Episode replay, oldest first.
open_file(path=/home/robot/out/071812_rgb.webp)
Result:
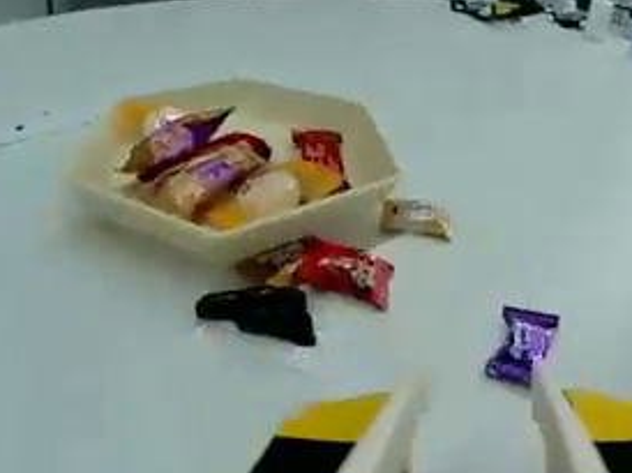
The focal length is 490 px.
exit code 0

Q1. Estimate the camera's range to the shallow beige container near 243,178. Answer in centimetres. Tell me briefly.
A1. Maybe 27.6cm.

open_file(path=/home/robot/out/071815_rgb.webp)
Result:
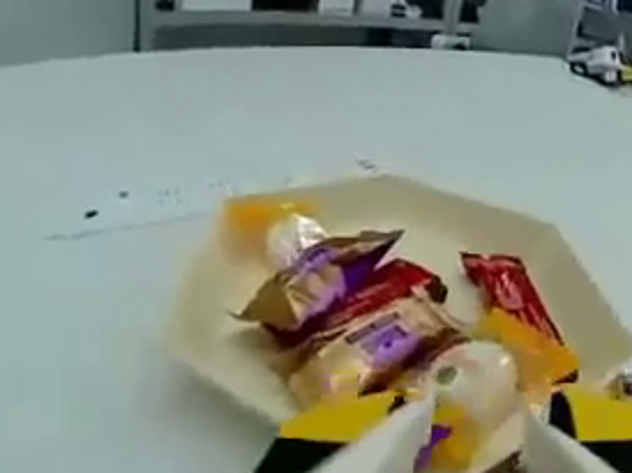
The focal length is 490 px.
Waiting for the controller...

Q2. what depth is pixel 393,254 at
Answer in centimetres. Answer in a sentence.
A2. I'd estimate 27.3cm.

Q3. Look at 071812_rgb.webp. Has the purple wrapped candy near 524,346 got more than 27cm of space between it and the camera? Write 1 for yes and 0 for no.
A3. 0

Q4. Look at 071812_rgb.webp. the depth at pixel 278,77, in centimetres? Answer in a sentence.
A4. I'd say 51.0cm.

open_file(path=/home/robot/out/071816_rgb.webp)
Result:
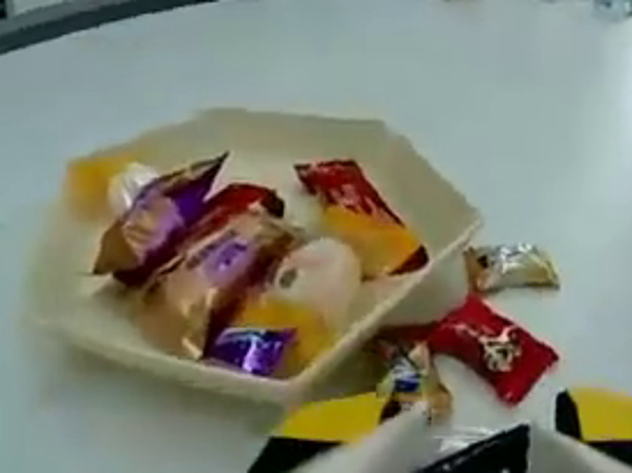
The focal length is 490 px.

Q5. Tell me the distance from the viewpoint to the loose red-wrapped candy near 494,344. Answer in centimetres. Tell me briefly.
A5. Roughly 15.9cm.

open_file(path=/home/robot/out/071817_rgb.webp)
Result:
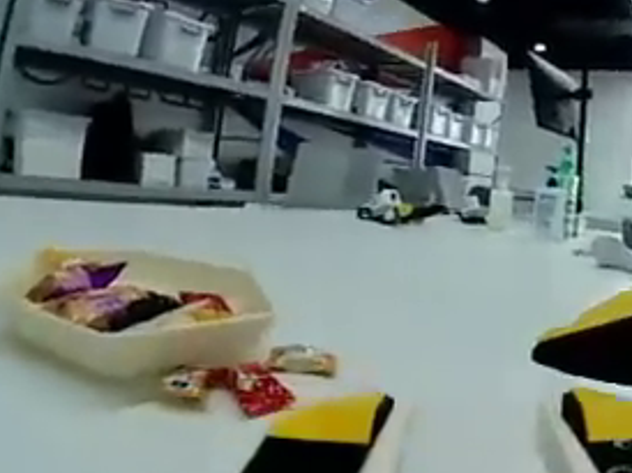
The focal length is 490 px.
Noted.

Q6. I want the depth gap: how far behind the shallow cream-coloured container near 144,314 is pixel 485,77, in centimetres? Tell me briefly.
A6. 420.7cm, approximately.

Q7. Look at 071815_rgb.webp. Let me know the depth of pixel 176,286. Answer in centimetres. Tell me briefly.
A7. Approximately 25.5cm.

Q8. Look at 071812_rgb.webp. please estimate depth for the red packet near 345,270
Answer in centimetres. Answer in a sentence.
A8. That's 22.8cm.

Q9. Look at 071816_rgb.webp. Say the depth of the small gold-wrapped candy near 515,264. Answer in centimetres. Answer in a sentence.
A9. The small gold-wrapped candy near 515,264 sits about 20.0cm away.

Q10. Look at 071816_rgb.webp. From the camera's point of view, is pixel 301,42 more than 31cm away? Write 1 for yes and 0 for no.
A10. 1

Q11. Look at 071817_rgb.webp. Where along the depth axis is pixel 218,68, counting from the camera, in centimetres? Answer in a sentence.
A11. It's about 291.8cm away.

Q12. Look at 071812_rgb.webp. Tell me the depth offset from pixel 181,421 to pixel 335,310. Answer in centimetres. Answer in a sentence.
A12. Pixel 335,310 is farther by 5.3cm.

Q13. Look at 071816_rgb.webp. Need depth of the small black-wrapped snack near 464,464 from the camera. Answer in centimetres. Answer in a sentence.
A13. I'd say 12.7cm.

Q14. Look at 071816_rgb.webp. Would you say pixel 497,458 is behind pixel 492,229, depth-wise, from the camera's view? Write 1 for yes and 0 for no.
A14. 0

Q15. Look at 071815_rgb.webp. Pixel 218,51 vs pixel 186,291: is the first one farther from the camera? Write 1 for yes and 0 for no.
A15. 1

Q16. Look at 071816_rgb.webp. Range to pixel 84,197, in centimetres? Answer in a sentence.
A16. The depth is 24.0cm.

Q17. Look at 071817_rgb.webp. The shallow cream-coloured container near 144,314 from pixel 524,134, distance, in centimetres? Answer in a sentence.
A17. I'd say 557.1cm.

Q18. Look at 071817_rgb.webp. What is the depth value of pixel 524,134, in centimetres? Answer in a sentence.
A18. I'd estimate 511.1cm.

